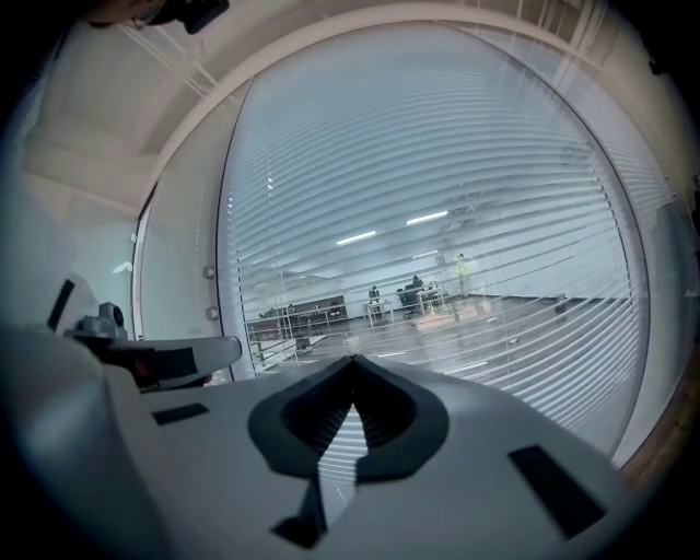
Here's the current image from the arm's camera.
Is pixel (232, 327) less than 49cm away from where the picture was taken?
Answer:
Yes
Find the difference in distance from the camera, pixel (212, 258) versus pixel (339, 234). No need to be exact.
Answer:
6cm
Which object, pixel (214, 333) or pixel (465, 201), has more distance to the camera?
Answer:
Pixel (214, 333)
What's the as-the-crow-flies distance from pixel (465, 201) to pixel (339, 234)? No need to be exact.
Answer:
22cm
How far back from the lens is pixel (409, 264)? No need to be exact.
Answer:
25cm
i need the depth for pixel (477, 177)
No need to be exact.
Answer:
22cm
